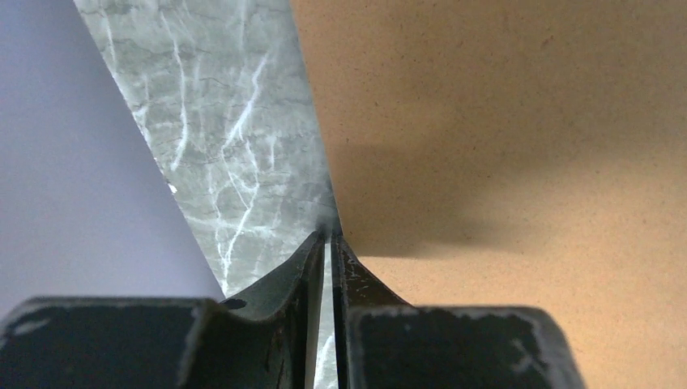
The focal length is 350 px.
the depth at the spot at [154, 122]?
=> Roughly 13.2cm.
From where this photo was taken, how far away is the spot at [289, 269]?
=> Roughly 10.1cm.
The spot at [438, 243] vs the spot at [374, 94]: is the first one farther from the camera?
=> Yes.
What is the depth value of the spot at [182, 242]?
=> Roughly 17.8cm.
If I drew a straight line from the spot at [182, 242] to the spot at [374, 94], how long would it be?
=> Roughly 12.9cm.
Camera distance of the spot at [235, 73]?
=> Roughly 11.2cm.
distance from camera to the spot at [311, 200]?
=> Roughly 14.0cm.
